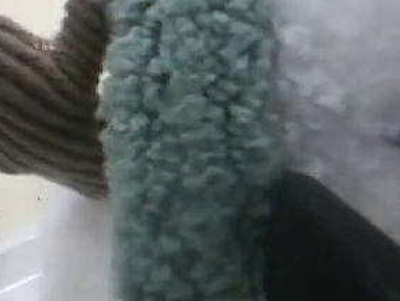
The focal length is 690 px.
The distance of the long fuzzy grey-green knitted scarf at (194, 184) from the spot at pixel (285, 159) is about 1.6 centimeters.
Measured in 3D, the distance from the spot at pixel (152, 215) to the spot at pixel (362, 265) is 4.0 centimeters.
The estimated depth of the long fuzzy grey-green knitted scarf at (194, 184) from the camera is 11.7 centimeters.
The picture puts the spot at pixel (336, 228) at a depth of 10.0 centimeters.
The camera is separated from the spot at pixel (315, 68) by 11.2 centimeters.
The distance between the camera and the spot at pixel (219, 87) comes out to 11.2 centimeters.
